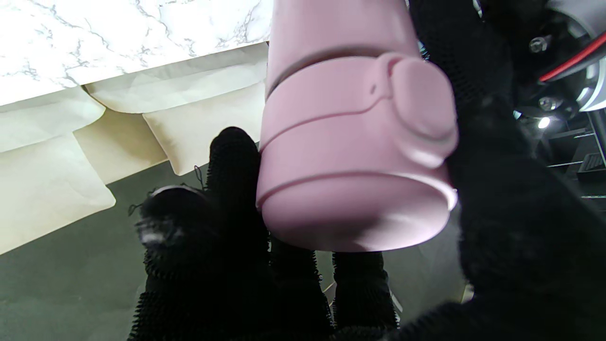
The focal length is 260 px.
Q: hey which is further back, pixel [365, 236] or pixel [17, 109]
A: Pixel [17, 109].
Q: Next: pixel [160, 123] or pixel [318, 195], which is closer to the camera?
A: Pixel [318, 195].
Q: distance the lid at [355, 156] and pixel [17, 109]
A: About 579 millimeters.
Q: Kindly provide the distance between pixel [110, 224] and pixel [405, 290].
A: About 844 millimeters.
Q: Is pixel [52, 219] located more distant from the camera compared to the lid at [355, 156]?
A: Yes.
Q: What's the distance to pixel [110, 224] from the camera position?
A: About 457 millimeters.
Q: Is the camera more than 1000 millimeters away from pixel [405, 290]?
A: No.
